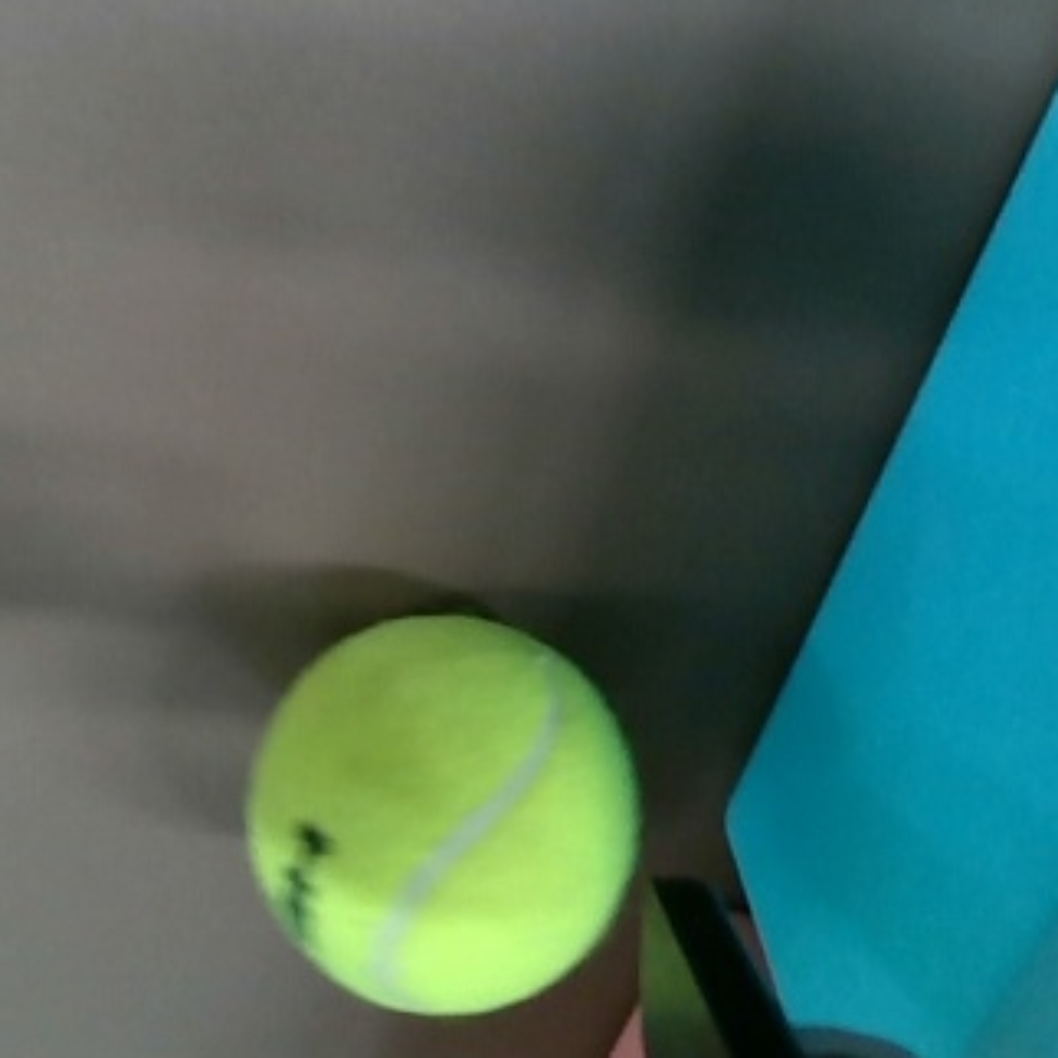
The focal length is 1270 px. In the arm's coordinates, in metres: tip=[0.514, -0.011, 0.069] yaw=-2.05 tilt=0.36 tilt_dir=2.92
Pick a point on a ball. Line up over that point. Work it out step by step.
Ball: at (443, 807)
Where the gripper would land: (262, 598)
Gap right in the picture ≈ 0.025 m
Gap up in the picture ≈ -0.006 m
Picture right, in the arm's axes = (cos(yaw), sin(yaw)) = (cos(-2.05), sin(-2.05)) = (-0.461, -0.887)
Picture up, in the arm's axes = (-sin(yaw), cos(yaw)) = (0.887, -0.461)
Move = gap right × picture right + gap up × picture up = 0.025 × (-0.461, -0.887) + (-0.006) × (0.887, -0.461) = (-0.017, -0.019) m
Goal = tip + move = (0.514, -0.011) + (-0.017, -0.019) = (0.497, -0.030) m
Length of the move = √((-0.017)² + (-0.019)²) = 0.025 m
Lined up already (within 0.02 m)? 0.025 ≥ 0.02, so no
